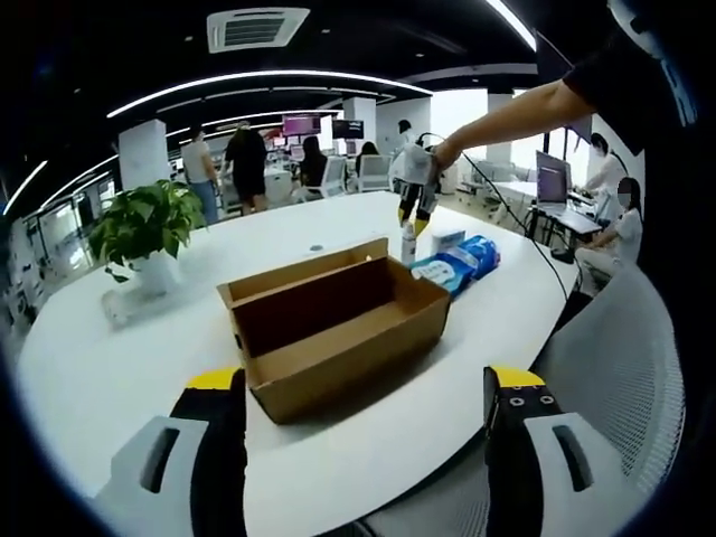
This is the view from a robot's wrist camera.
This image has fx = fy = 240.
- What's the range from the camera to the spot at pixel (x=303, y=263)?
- 52 cm
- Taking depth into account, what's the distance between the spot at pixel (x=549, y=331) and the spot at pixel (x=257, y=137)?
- 301 cm
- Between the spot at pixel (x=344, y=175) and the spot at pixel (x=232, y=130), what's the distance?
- 480 cm
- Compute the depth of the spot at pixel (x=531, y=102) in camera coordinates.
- 23 cm
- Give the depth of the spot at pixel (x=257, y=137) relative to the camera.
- 226 cm
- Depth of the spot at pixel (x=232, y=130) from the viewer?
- 501 cm
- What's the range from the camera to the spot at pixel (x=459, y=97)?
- 432 cm
